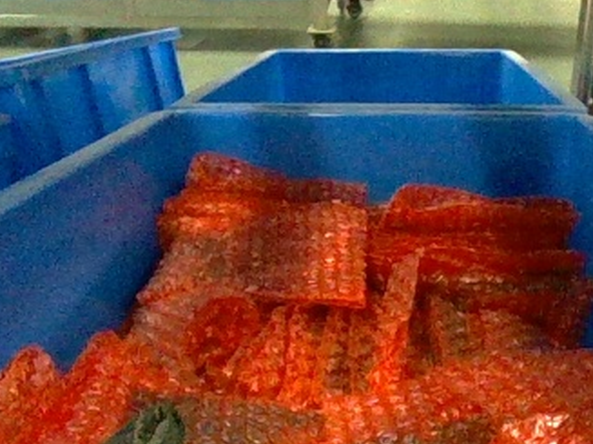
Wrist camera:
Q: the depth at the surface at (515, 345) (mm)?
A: 424 millimeters
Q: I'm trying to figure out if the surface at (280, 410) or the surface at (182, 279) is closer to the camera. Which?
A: the surface at (280, 410)
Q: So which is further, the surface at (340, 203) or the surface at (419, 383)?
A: the surface at (340, 203)
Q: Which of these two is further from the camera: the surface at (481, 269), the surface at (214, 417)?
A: the surface at (481, 269)
